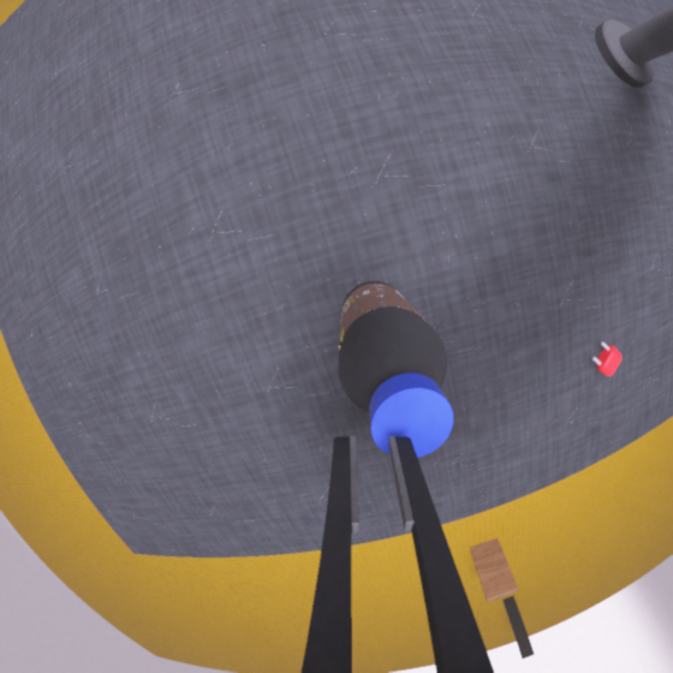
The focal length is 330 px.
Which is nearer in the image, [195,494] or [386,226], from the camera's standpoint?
[386,226]

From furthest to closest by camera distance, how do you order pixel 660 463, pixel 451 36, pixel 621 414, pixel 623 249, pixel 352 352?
pixel 660 463 > pixel 621 414 > pixel 623 249 > pixel 451 36 > pixel 352 352

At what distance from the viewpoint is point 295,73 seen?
8.74 inches

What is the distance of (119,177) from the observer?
24.9cm

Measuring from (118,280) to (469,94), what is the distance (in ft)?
1.243

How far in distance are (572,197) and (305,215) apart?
257mm

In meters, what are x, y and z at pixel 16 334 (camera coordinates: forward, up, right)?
(0.303, 0.002, -0.444)

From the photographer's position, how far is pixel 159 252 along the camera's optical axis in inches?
10.69

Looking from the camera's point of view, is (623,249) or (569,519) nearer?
(623,249)

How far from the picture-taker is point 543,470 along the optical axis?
334 mm

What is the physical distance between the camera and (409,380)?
115 mm

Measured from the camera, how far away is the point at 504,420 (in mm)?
312

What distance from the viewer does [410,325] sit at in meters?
0.151

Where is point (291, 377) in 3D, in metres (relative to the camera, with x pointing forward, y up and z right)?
(0.303, -0.039, -0.042)

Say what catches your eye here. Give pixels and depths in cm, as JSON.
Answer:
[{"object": "bottle", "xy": [388, 355], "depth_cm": 13.6}, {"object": "plug", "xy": [607, 359], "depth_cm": 27.2}]

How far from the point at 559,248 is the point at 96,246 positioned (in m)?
0.462

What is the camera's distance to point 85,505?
5.468 feet

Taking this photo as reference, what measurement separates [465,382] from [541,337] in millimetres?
92
